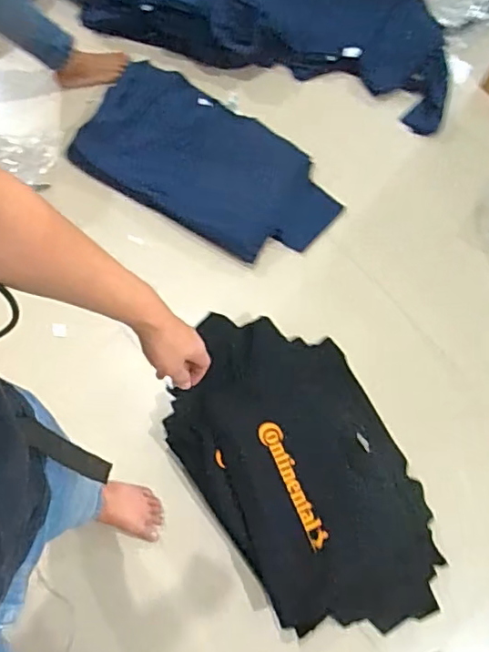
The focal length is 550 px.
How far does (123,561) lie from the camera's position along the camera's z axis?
124.9 cm

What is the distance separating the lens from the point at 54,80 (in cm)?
167.9

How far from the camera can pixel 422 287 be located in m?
1.556

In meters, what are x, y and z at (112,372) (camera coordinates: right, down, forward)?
(-0.324, 0.114, 1.370)

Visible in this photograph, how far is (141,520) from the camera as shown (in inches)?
50.07

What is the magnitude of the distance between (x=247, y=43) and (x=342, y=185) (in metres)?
0.590

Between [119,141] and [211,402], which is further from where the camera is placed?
[119,141]

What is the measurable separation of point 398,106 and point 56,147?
1053 millimetres

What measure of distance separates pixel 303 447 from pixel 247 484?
15.7cm

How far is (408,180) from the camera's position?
1.648m

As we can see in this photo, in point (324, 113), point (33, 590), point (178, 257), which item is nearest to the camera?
point (33, 590)

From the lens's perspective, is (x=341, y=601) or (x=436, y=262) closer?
(x=341, y=601)

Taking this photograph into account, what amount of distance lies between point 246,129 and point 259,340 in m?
0.649

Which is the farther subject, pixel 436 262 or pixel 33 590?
pixel 436 262

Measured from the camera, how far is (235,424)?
1321 mm

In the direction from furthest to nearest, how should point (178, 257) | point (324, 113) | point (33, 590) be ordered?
1. point (324, 113)
2. point (178, 257)
3. point (33, 590)

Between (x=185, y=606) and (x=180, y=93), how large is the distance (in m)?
1.363

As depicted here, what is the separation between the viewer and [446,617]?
1.247m

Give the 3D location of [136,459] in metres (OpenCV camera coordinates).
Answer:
(-0.252, 0.310, 1.309)

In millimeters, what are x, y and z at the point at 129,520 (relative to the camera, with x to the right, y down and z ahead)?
(-257, 436, 1270)

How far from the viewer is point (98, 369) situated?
54.08 inches

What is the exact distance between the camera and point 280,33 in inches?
69.21

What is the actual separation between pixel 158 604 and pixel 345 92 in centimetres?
153.7
